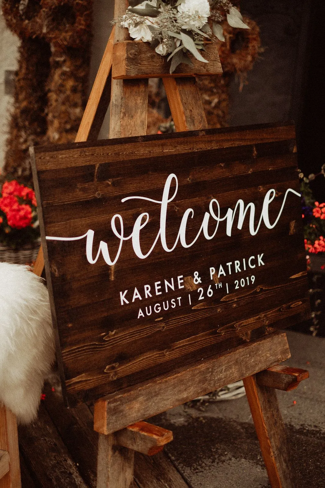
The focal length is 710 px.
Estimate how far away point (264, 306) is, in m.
2.337
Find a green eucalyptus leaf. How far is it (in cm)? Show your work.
Location: (191, 47)
Opposite edges: (180, 33), (203, 62)
Apparent span = √((203 − 180)² + (62 − 33)²) = 37 px
Actual span ≈ 11.2 cm
Distance = focal length × actual span ÷ apparent span = 710 × 11.2 ÷ 37 = 214.9 cm
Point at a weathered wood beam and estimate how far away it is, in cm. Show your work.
Location: (188, 383)
Opposite edges: (94, 421), (287, 343)
Apparent span = √((287 − 94)² + (421 − 343)²) = 208 px
Actual span ≈ 62.3 cm
Distance = focal length × actual span ÷ apparent span = 710 × 62.3 ÷ 208 = 212.7 cm
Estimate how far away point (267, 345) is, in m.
2.333
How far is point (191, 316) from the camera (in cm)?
212.8
